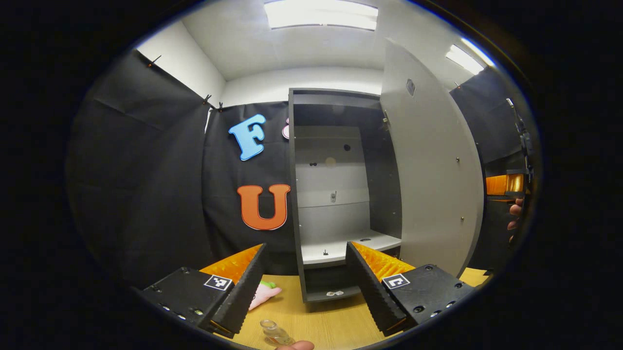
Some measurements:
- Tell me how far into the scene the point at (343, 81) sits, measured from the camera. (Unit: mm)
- about 1624 mm
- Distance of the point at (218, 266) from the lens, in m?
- about 0.083 m
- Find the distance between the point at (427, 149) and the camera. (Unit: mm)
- about 303 mm
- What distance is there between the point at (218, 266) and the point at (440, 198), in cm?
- about 41.2 cm
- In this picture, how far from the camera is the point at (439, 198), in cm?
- about 26.5 cm
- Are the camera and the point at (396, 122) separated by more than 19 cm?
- yes
